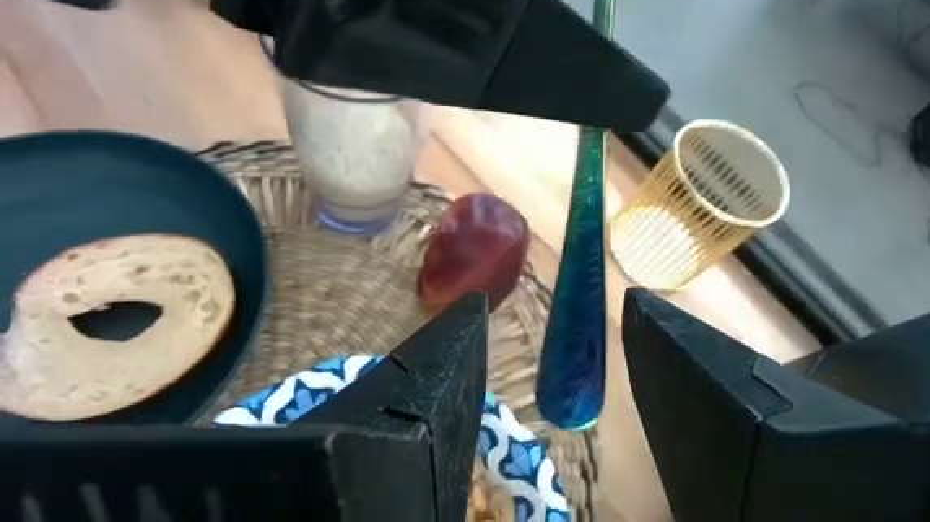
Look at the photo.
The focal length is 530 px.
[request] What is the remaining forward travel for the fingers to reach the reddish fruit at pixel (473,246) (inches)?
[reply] ~7.1 inches
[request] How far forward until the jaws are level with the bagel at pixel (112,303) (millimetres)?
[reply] ~140 millimetres
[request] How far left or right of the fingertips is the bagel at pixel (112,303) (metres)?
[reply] Left 0.216 metres
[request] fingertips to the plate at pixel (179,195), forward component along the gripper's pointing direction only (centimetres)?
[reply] ~19.2 centimetres
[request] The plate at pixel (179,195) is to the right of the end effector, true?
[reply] Nope
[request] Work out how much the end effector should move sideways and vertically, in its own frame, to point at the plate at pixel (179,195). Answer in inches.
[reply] Left 8.0 inches; down 1.3 inches
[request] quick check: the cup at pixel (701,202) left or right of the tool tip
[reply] Right
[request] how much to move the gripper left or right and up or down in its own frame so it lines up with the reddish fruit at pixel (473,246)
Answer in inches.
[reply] Left 1.3 inches; down 2.3 inches
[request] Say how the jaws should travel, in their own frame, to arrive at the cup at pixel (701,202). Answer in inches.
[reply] Right 4.0 inches; down 1.5 inches; forward 7.9 inches
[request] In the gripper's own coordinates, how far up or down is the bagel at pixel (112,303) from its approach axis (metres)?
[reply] Down 0.074 metres
